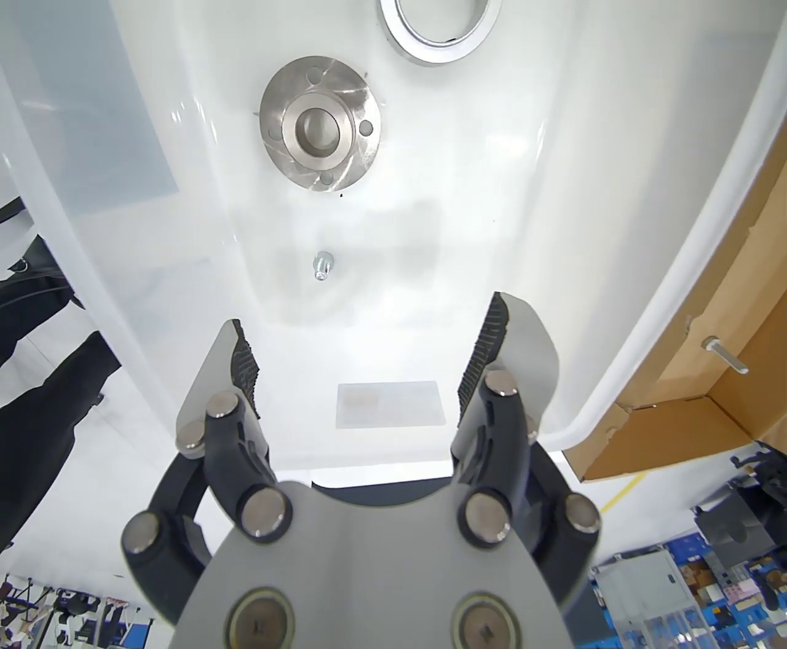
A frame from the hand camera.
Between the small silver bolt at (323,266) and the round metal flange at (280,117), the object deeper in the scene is the small silver bolt.
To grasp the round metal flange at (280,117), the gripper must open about six centimetres.
